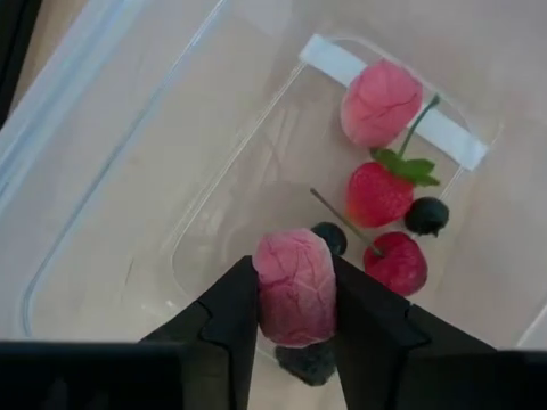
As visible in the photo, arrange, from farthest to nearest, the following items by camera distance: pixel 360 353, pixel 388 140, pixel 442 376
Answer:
1. pixel 388 140
2. pixel 360 353
3. pixel 442 376

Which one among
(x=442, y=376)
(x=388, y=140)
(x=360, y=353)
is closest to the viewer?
(x=442, y=376)

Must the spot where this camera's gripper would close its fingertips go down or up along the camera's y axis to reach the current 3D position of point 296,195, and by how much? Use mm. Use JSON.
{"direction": "up", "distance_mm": 24}

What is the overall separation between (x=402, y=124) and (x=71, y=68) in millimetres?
134

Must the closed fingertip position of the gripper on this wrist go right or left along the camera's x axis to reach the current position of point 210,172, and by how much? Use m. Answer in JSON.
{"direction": "left", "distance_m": 0.032}

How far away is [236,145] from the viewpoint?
0.152m

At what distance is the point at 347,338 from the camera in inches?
3.30

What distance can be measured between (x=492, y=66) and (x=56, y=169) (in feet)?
0.608

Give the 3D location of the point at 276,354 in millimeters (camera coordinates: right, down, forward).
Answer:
(1, 57, 139)

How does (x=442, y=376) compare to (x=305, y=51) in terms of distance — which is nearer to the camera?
(x=442, y=376)

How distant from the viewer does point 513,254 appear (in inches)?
6.04

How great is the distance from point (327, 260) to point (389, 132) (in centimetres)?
5.8

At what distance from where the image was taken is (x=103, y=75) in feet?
0.496

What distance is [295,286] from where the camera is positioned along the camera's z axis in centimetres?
8.9

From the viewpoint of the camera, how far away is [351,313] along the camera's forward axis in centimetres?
8.0

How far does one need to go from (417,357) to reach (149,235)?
4.72 inches

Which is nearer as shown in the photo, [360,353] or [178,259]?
[360,353]

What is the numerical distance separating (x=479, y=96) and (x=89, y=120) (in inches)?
6.36

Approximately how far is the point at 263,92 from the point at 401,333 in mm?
115

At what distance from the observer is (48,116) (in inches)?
5.89

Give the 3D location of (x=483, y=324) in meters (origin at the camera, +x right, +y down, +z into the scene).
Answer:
(0.086, 0.049, 0.153)

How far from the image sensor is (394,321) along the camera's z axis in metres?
0.067

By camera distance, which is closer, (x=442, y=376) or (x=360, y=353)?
(x=442, y=376)

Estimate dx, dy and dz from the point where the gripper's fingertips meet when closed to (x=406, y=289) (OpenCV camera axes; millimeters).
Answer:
(42, 10, 23)

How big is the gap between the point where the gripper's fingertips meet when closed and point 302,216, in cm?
4.5

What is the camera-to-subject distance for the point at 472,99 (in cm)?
15.4

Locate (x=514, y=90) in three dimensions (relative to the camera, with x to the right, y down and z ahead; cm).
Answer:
(9.9, -4.7, 15.5)
